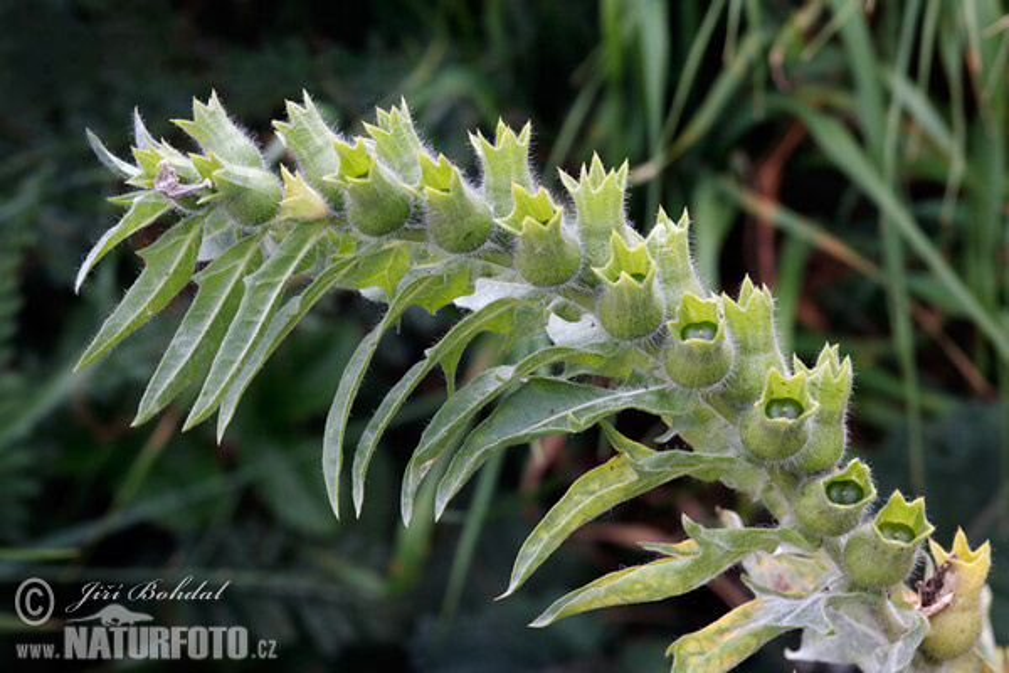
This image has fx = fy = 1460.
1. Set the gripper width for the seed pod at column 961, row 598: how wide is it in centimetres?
roughly 1.1 cm
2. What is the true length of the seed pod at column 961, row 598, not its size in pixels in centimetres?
2.4 cm end to end.
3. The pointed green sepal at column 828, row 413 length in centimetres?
It measures roughly 2.2 cm.
